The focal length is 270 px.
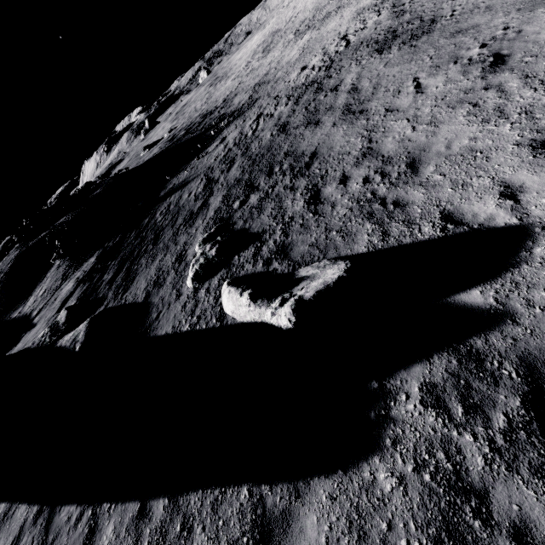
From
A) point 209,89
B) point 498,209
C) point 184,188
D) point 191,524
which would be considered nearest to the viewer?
point 191,524

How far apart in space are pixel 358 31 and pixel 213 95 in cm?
4220

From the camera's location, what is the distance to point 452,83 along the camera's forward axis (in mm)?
8039

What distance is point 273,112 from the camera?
16.6 metres

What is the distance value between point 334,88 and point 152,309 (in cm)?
1320

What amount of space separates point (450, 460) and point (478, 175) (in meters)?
5.34

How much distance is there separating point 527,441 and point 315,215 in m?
6.27

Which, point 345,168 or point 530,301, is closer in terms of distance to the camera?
point 530,301

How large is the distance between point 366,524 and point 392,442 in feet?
3.30

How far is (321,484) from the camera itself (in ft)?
12.8

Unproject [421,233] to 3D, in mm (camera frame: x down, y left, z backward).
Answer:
(-801, -3072, -5633)

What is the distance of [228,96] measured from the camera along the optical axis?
114 feet

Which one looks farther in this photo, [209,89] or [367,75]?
[209,89]

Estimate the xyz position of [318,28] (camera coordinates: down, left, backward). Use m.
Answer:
(-22.87, -4.35, -25.55)

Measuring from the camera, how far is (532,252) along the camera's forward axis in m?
4.27

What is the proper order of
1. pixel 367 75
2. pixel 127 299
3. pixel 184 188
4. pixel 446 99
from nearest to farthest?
pixel 446 99 → pixel 127 299 → pixel 367 75 → pixel 184 188

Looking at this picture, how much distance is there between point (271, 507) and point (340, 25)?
2881 centimetres

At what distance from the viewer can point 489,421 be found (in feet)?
11.1

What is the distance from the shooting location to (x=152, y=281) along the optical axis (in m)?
11.0

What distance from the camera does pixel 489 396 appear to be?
354 centimetres

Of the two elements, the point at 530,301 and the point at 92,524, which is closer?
the point at 530,301

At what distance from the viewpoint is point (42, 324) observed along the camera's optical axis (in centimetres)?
1440

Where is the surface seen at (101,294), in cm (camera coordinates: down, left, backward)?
(103, 813, -1298)
